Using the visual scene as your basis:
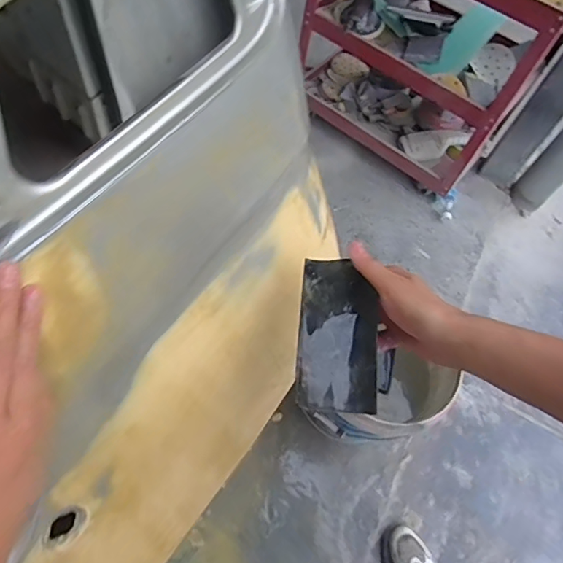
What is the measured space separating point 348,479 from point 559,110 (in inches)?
46.44

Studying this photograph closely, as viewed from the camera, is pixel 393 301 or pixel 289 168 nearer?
pixel 393 301

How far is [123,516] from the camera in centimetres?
46.2

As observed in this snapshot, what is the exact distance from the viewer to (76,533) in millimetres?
416

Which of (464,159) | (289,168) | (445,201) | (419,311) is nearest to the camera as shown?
(419,311)

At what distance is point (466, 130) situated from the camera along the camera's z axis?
5.107 ft

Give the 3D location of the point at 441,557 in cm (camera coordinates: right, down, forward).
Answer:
(36.3, 62.7, 124.2)

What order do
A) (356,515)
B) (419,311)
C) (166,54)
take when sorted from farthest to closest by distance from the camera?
(356,515), (419,311), (166,54)

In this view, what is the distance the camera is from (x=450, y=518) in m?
1.294

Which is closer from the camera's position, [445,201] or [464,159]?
[464,159]

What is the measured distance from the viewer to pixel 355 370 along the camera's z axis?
46.2cm

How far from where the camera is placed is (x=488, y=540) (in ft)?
4.271

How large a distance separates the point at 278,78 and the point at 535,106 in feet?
4.208

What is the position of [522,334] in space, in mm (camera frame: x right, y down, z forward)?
(190, 39, 407)

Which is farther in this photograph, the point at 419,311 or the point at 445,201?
the point at 445,201

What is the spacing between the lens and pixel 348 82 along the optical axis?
1.737 metres

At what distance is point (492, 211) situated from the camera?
168.3 cm

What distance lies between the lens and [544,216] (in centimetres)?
170.9

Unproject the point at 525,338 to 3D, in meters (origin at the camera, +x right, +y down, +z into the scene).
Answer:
(0.191, 0.041, 0.405)

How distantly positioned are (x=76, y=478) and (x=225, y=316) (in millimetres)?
187

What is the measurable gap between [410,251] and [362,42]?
2.180ft

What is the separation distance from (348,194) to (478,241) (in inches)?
17.70

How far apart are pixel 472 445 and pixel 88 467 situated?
3.890 ft
